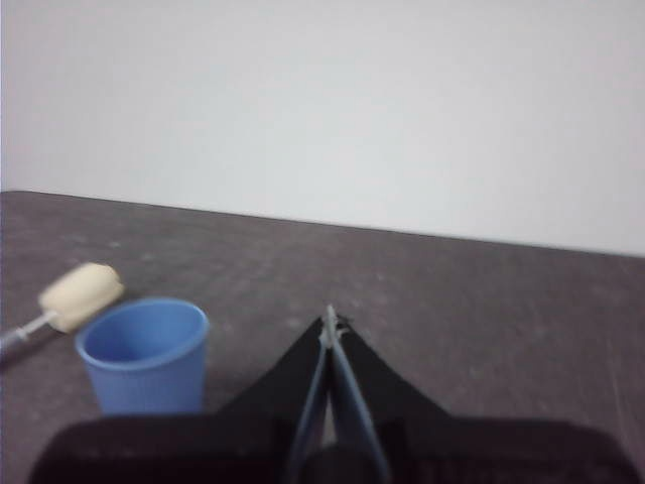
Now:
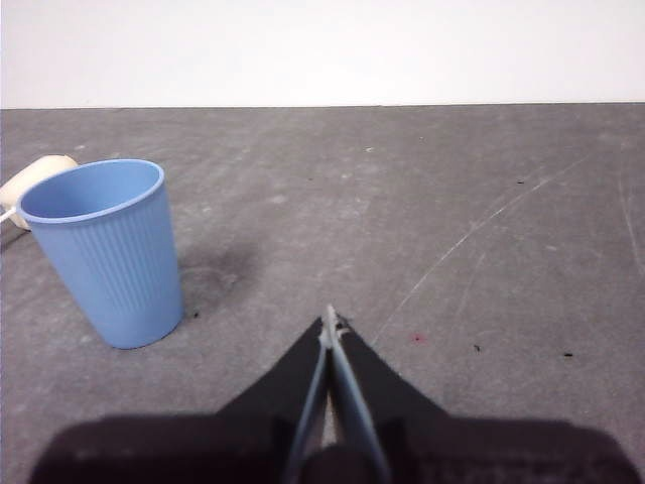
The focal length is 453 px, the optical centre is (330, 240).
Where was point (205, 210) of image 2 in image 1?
[226, 328]
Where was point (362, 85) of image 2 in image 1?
[377, 211]
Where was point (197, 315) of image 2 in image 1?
hidden
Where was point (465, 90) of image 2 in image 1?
[471, 226]
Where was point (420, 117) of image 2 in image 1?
[429, 248]
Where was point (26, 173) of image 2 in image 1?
[71, 281]
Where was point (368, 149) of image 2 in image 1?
[379, 277]
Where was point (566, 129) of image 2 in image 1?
[563, 278]
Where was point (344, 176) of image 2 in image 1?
[356, 305]
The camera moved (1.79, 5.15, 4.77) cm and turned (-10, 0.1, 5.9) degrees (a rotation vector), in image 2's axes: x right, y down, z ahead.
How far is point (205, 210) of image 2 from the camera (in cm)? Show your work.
In image 1: (226, 328)
Lens distortion: small
Without the rotation = (226, 328) rotated by (10, -0.1, -5.9) degrees = (233, 258)
Disparity in y = 258 - 210 = 48 px
Pixels from centre = 258 - 240 = 18 px
Depth = (focal length × move down - pixels from centre × move ahead) / disparity = (453 × 5.15 - 18 × 4.77) / 48 = (2332.95 - 85.86) / 48 = 2247.09 / 48 = 46.8 cm
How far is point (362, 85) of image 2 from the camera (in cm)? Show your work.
In image 1: (377, 211)
Lens distortion: small
Without the rotation = (377, 211) rotated by (10, -0.1, -5.9) degrees = (370, 125)
Disparity in y = 125 - 85 = 40 px
Pixels from centre = 125 - 240 = -115 px
Depth = (focal length × move down - pixels from centre × move ahead) / disparity = (453 × 5.15 - (-115) × 4.77) / 40 = (2332.95 - (-548.55)) / 40 = 2881.5 / 40 = 72.0 cm
